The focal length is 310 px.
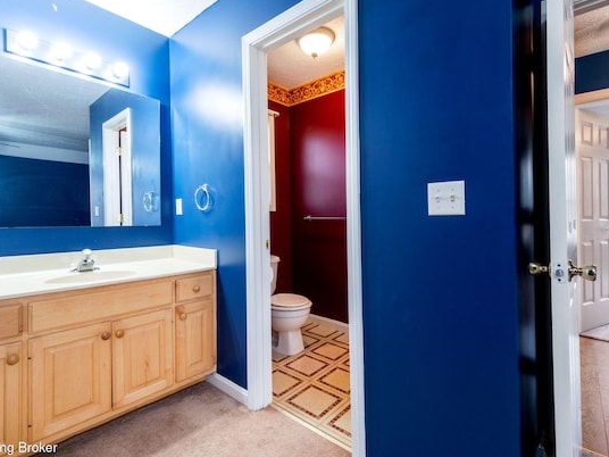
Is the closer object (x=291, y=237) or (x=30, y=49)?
(x=30, y=49)

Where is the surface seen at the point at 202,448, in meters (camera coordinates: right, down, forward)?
(-0.48, 1.05, 1.47)

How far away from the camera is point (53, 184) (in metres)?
1.80

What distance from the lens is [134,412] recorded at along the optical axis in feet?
5.70

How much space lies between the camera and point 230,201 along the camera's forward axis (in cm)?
189

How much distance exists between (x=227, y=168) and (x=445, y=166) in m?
1.25

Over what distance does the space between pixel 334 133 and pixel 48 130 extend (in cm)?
219

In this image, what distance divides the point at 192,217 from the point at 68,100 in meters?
1.01

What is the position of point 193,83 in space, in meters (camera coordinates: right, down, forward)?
(-0.76, -0.99, 2.09)

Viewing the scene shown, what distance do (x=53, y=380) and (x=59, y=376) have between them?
22 millimetres

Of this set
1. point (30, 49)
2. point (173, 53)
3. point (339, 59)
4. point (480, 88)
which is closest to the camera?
point (480, 88)

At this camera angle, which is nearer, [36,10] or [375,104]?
[375,104]

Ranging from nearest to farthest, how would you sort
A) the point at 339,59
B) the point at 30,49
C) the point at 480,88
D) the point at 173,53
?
1. the point at 480,88
2. the point at 30,49
3. the point at 173,53
4. the point at 339,59

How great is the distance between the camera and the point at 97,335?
1.47 meters

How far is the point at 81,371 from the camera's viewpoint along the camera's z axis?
1.42 metres

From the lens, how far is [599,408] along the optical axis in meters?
1.83

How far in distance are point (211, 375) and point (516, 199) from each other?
196cm

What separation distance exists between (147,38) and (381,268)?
2.28 meters

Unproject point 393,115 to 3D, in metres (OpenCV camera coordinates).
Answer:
(0.35, -0.45, 1.24)

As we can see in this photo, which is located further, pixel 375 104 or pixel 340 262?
pixel 340 262

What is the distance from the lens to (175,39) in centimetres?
224

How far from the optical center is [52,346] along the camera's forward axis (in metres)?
1.34

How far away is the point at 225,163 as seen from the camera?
1.90m
